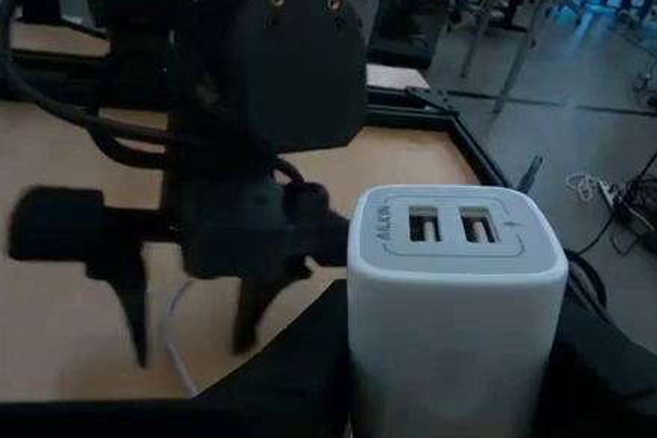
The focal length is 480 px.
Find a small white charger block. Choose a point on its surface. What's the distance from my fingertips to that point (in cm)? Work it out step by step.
Where the fingertips would meet: pixel (435, 298), depth: about 10.9 cm
Small white charger block: pixel (458, 258), depth: about 7.1 cm
Ahead = object depth - fingertip depth = 7.1 - 10.9 = -3.8 cm
Right of the fingertips: about 0.0 cm
Down from the fingertips: about -1.2 cm
Total distance = sqrt(ahead^2 + right^2 + down^2) = sqrt((-3.8)^2 + 0.0^2 + (-1.2)^2) = 4.0 cm
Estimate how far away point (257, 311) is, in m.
0.300
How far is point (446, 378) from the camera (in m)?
0.074
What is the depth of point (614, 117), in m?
3.359
